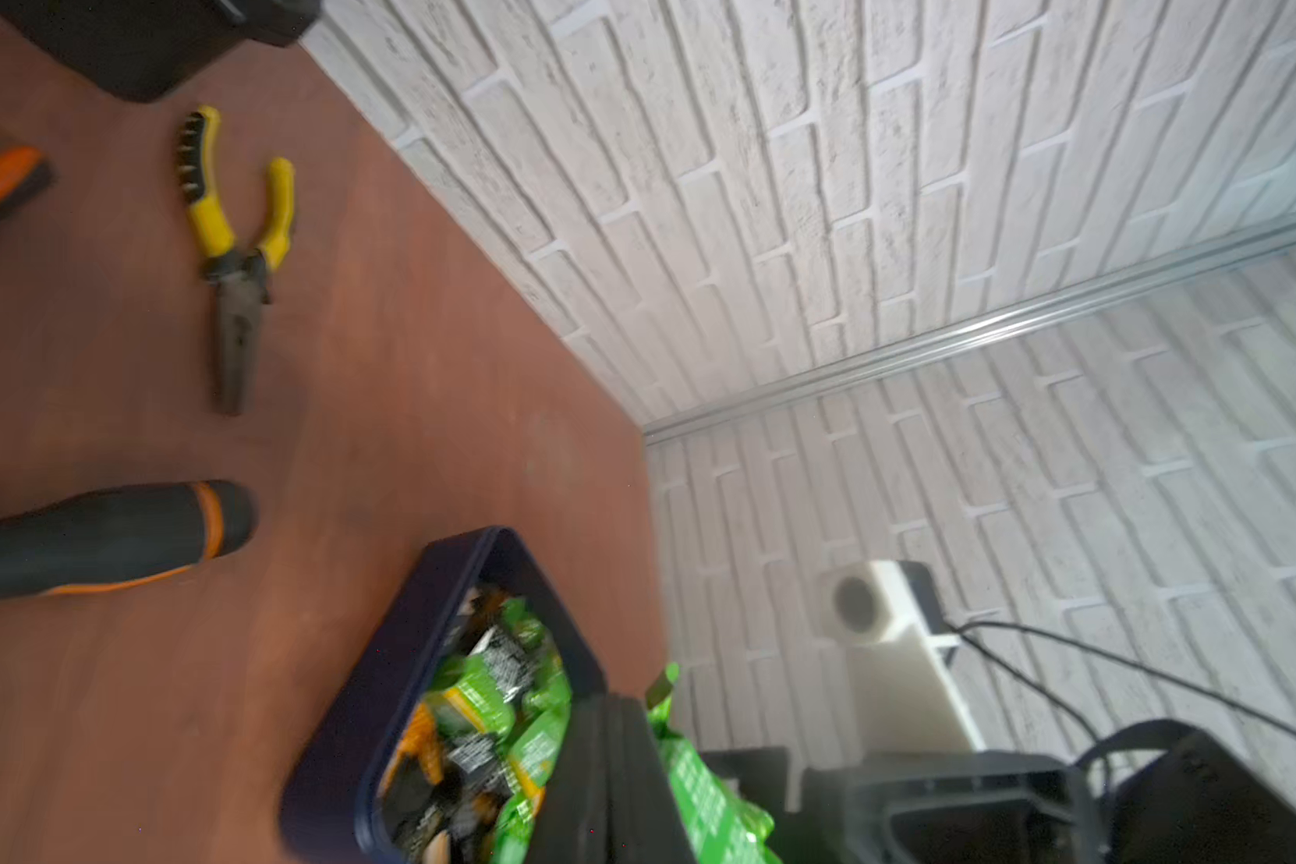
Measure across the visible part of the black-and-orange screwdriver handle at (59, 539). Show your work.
True size ~ 2.9 cm
Edges: (53, 504), (68, 593)
Size in pixels = sqrt((68 - 53)**2 + (593 - 504)**2) = 90 px
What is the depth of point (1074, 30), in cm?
46.6
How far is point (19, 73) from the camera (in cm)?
22.4
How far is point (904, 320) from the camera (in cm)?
78.0
